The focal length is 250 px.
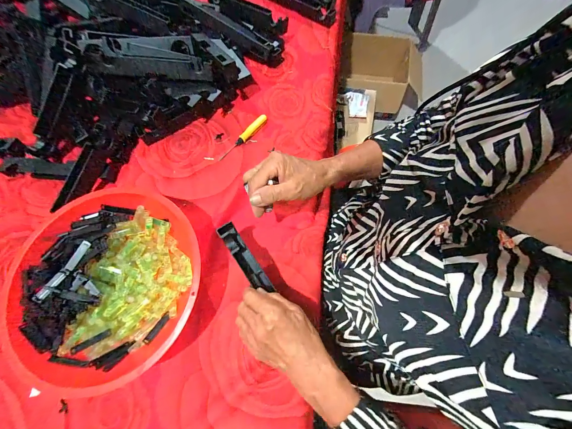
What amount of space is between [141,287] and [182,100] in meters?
0.326

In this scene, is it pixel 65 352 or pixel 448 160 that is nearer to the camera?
pixel 448 160

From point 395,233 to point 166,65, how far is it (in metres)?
0.467

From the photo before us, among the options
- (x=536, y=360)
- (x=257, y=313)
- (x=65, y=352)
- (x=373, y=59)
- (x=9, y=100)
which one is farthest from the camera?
(x=373, y=59)

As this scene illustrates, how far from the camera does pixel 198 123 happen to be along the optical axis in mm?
499

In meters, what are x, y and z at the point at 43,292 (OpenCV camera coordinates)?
(-0.309, 0.099, 0.324)

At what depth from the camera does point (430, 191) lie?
226 millimetres

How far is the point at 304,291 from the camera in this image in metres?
0.377

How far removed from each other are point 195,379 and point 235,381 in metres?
0.058

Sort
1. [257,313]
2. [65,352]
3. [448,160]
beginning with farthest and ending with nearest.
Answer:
[65,352], [257,313], [448,160]

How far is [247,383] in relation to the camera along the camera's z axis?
33.8cm

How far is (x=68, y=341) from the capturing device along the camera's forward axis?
32.3cm

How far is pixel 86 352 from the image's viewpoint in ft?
1.067

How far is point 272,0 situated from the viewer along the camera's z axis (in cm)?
60.5

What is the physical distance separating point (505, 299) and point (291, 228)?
29.1 cm

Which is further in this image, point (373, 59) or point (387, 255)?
point (373, 59)

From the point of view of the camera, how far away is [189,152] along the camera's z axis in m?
0.469

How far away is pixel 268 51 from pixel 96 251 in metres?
0.491

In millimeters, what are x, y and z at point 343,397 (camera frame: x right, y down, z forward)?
(58, 187, 259)

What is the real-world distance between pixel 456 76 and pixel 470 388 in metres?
2.207

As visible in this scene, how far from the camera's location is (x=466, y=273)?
17.7 cm

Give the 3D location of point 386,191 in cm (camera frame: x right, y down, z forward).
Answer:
(11.2, -2.6, 28.4)

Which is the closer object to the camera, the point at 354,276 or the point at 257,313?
the point at 257,313
